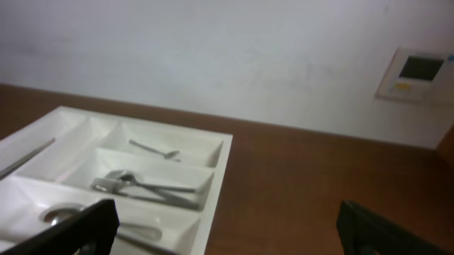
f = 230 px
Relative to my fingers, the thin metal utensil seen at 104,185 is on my left.
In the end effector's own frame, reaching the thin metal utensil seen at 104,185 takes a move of 22.9 cm to the left, 20.9 cm down and 27.3 cm forward.
